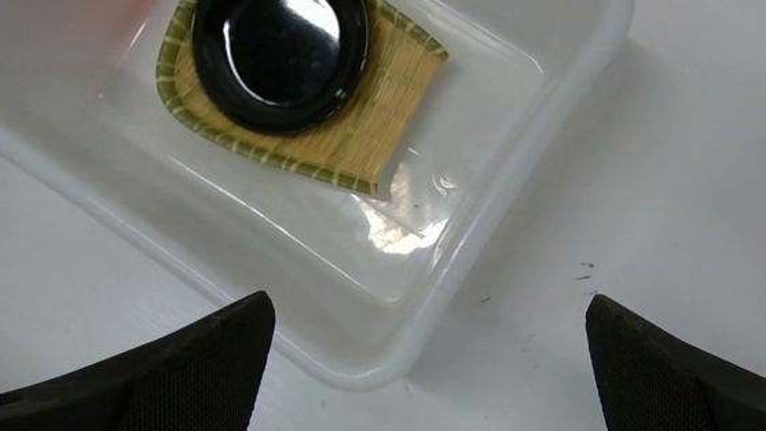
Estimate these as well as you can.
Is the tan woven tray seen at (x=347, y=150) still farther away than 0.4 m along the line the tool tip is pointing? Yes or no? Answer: No
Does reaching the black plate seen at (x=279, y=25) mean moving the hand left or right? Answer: Should be left.
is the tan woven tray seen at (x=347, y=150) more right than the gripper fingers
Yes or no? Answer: No
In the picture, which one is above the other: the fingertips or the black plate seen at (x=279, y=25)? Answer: The black plate seen at (x=279, y=25) appears above the fingertips in the picture.
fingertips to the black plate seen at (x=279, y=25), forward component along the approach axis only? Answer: Roughly 31.5 cm.
